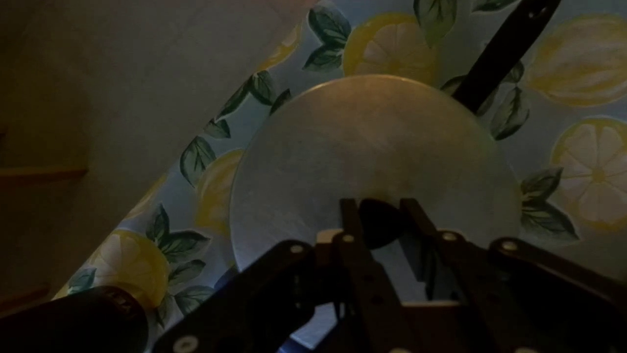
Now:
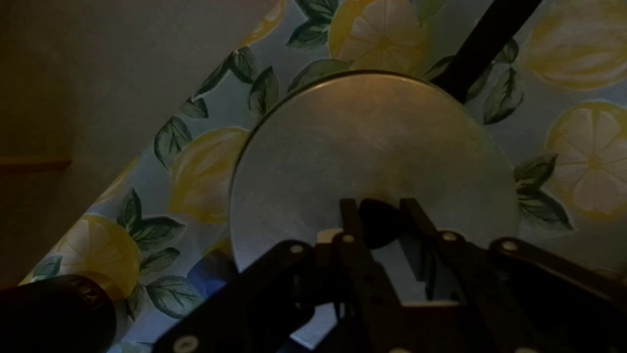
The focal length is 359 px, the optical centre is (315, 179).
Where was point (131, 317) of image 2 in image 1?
[161, 325]
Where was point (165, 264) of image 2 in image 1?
[192, 275]
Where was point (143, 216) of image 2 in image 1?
[171, 231]
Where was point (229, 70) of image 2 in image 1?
[249, 93]
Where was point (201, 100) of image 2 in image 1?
[223, 121]
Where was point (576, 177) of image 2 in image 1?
[581, 189]
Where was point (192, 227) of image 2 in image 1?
[217, 240]
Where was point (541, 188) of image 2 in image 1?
[547, 200]
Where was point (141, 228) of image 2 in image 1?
[169, 241]
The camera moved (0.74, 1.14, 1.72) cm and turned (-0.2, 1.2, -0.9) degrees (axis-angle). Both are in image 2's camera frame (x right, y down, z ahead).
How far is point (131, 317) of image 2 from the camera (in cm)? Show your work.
In image 1: (161, 325)
Lens distortion: small
Corrected for the turn = (161, 325) rotated by (0.2, -1.2, 0.9) degrees = (150, 322)
Disparity in x = 150 - 131 = 19 px
Pixels from centre = 150 - 315 = -165 px
Depth = (focal length * move right - pixels from centre * move ahead) / disparity = (359 * 0.74 - (-165) * 1.72) / 19 = (265.66 - (-283.8)) / 19 = 549.46 / 19 = 28.9 cm
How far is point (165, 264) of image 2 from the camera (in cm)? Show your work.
In image 1: (192, 275)
Lens distortion: small
Corrected for the turn = (192, 275) rotated by (0.2, -1.2, 0.9) degrees = (182, 272)
Disparity in x = 182 - 165 = 17 px
Pixels from centre = 182 - 315 = -133 px
Depth = (focal length * move right - pixels from centre * move ahead) / disparity = (359 * 0.74 - (-133) * 1.72) / 17 = (265.66 - (-228.76)) / 17 = 494.42 / 17 = 29.1 cm
